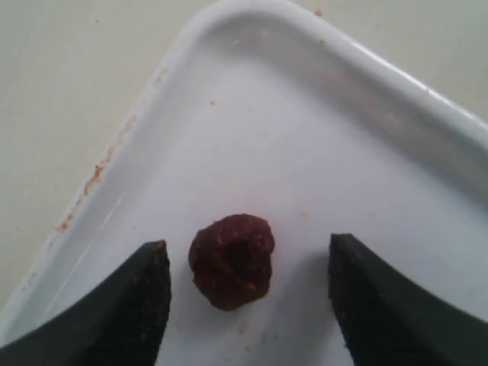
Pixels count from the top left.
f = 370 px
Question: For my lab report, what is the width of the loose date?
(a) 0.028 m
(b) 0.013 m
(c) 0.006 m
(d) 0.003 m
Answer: (a)

